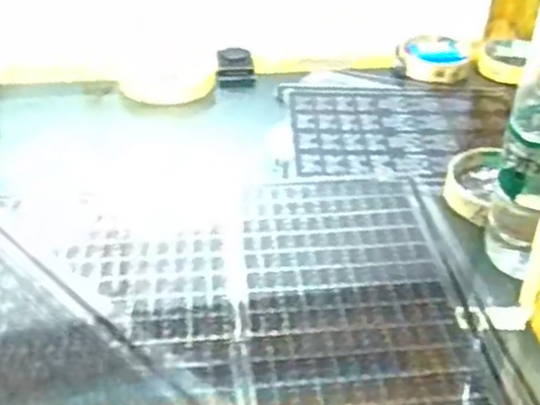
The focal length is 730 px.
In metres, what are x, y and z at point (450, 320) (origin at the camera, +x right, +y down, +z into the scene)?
(0.120, 0.079, 0.481)

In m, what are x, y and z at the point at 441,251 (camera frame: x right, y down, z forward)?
(0.129, 0.037, 0.543)

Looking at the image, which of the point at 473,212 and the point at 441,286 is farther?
the point at 473,212

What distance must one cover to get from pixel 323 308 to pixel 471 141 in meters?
0.283

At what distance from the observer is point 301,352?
1.496 feet

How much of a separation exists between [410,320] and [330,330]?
0.180 ft

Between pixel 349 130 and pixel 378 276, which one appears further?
pixel 349 130

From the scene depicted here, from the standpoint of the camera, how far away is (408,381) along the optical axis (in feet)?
1.440

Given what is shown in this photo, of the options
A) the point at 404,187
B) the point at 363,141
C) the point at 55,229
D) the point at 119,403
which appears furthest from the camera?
the point at 363,141

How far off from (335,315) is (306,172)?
17.4cm

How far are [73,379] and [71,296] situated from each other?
7.4cm

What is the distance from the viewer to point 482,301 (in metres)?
0.496

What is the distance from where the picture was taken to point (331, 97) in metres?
0.744

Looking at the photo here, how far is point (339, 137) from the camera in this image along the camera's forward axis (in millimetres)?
677

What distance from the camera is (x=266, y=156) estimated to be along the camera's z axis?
65.2 centimetres

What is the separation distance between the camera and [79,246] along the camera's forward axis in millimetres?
539

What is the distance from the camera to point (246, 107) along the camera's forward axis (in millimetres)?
750

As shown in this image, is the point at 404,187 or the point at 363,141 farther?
the point at 363,141

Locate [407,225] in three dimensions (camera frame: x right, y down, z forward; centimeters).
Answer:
(10.9, 1.8, 56.8)

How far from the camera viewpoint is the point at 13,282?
507 millimetres

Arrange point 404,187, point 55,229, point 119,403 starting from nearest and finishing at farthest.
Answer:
point 119,403 < point 55,229 < point 404,187

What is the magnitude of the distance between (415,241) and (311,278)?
94 mm

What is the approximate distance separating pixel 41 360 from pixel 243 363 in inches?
4.70
